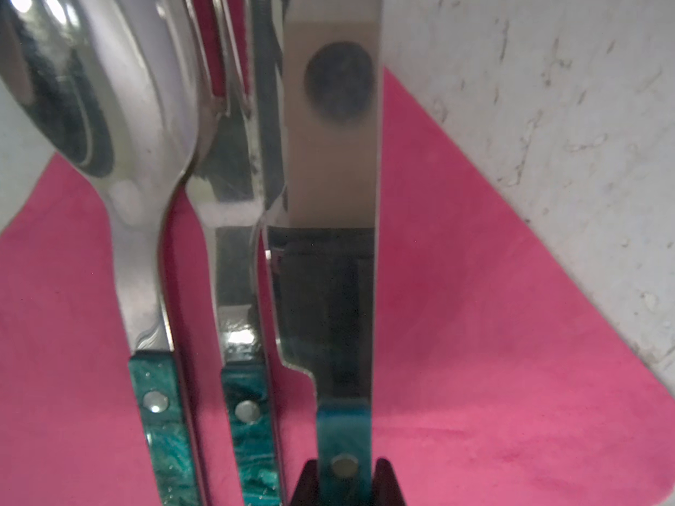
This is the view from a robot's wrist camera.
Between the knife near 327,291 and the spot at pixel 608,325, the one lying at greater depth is the spot at pixel 608,325.
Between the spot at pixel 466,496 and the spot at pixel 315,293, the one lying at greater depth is the spot at pixel 466,496.
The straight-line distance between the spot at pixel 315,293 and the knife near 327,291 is 0.1 inches.
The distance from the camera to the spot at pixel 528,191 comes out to 3.7 inches.
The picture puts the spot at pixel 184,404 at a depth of 3.9 inches.
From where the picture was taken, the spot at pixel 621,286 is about 4.0 inches away.
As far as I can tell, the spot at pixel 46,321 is 3.9 inches from the camera.
